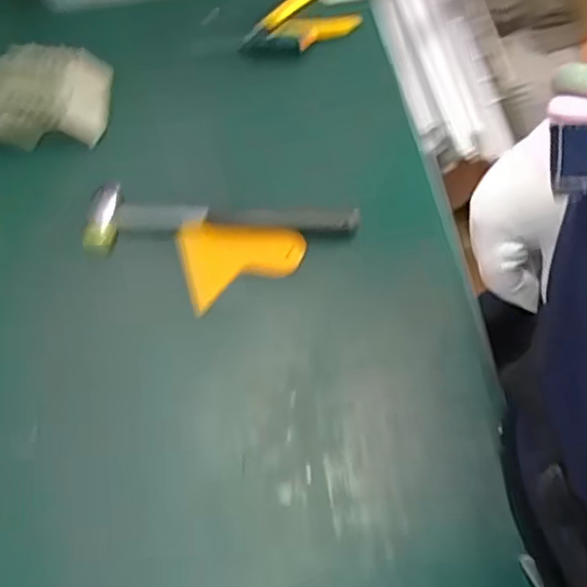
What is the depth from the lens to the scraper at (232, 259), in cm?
55.7
